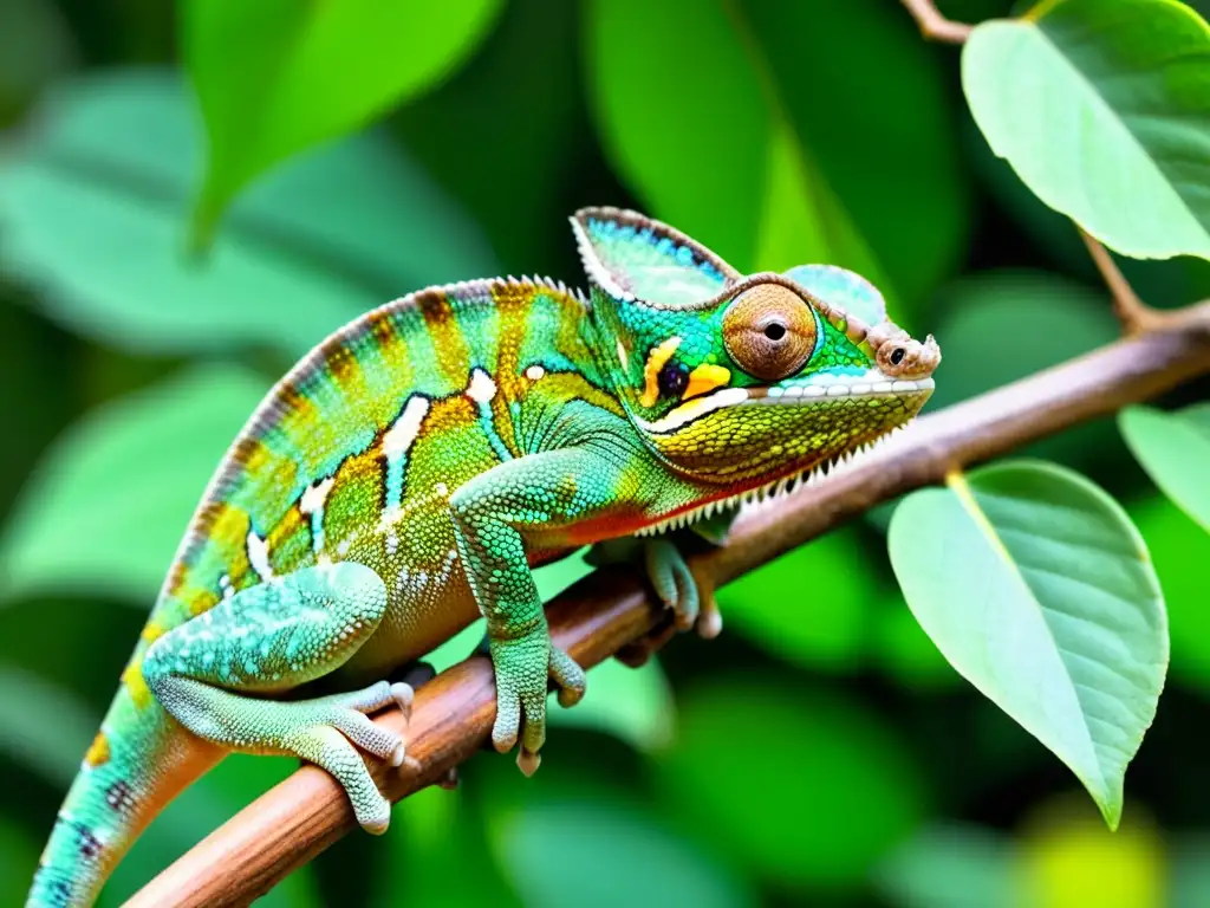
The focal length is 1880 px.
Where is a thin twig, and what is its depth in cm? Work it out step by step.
Pixel: (1121, 291)
Endpoints: (1077, 225), (1147, 330)
Apparent size = √((1147 - 1077)² + (330 - 225)²) = 126 px
Real size ≈ 2.0 cm
Distance from the camera = focal length · real size / apparent size = 1880 · 2.0 / 126 = 29.8 cm
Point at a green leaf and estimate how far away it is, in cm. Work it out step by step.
Pixel: (1041, 610)
Endpoints: (954, 480), (1136, 752)
Apparent size = √((1136 - 954)² + (752 - 480)²) = 327 px
Real size ≈ 4.5 cm
Distance from the camera = focal length · real size / apparent size = 1880 · 4.5 / 327 = 25.9 cm
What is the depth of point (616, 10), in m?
0.357
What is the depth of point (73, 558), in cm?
38.1
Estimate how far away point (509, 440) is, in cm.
28.2
